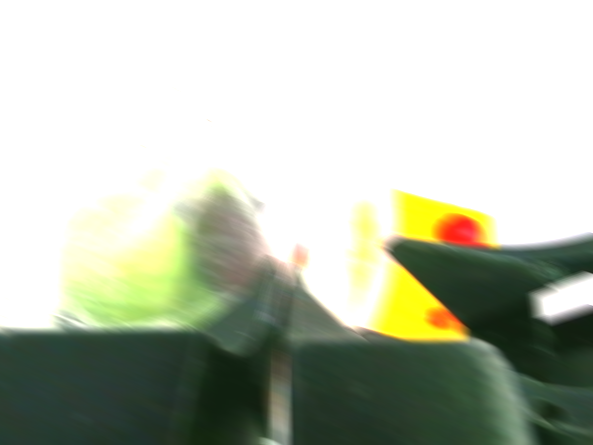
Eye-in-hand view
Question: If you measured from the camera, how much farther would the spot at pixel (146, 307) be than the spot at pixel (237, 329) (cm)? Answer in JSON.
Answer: {"result_cm": 14.0}

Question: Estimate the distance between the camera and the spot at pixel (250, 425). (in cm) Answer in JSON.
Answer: {"result_cm": 6.8}

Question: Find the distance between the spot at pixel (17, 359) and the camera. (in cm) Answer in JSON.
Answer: {"result_cm": 3.1}

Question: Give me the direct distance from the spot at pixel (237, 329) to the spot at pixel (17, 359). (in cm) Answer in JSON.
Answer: {"result_cm": 5.0}

